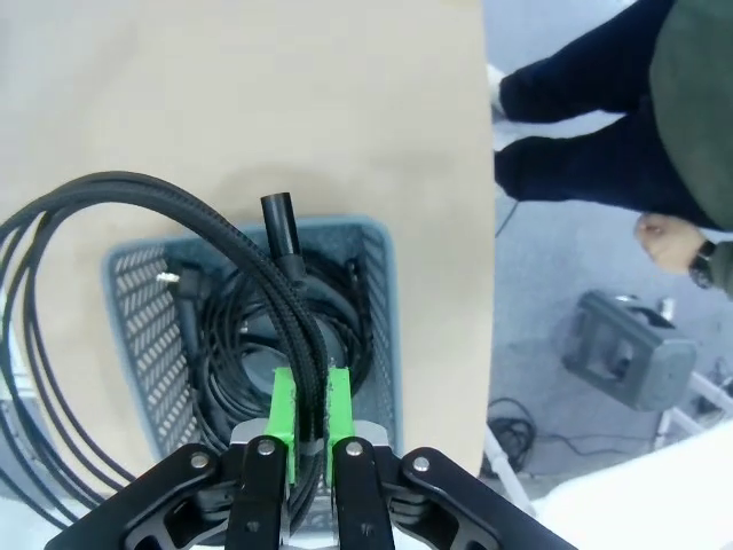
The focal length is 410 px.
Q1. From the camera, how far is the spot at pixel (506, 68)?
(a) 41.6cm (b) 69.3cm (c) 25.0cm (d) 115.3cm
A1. (d)

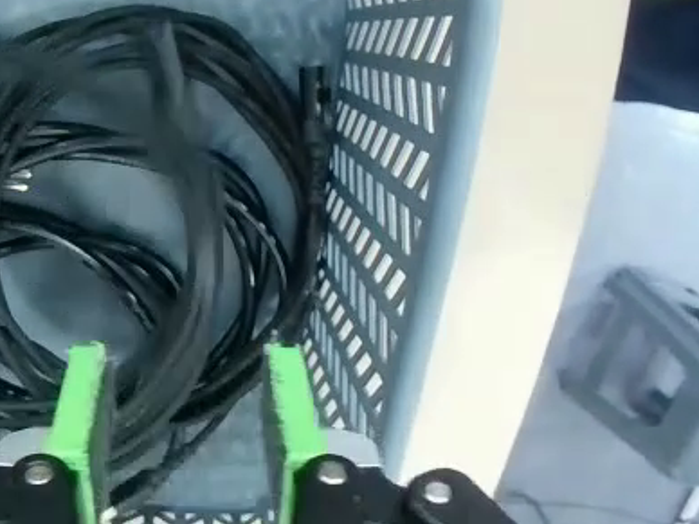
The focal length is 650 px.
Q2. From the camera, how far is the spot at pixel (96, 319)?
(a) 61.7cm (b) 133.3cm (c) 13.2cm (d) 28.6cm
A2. (d)

